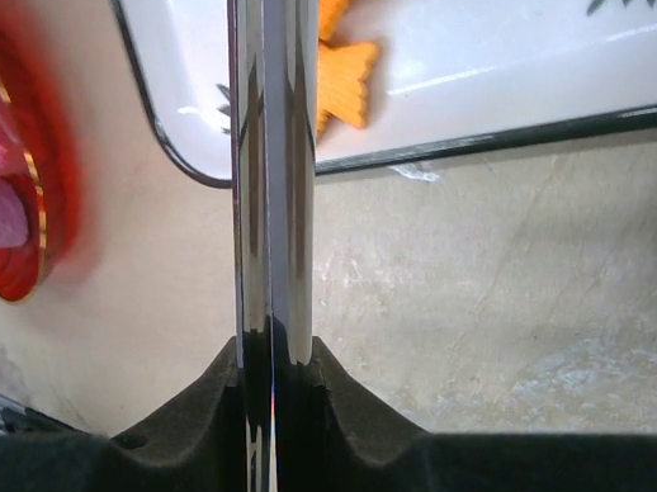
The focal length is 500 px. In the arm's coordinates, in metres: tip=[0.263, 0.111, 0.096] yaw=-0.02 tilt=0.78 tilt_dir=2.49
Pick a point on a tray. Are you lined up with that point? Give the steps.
Tray: pixel (492, 64)
Spot straight below the gripper: (400, 260)
Error right in the image ≈ 0.026 m
Error up in the image ≈ 0.076 m
Image right, in the arm's axes = (cos(yaw), sin(yaw)) = (cos(-0.02), sin(-0.02)) = (1.000, -0.020)
Image up, in the arm's axes = (-sin(yaw), cos(yaw)) = (0.020, 1.000)
Move = error right × image right + error up × image up = 0.026 × (1.000, -0.020) + 0.076 × (0.020, 1.000) = (0.028, 0.075) m
Goal = tip + move = (0.263, 0.111) + (0.028, 0.075) = (0.291, 0.186) m
Distance to move = √(0.028² + 0.075²) = 0.080 m
Lined up (within 0.02 m)? 0.080 ≥ 0.02, so no
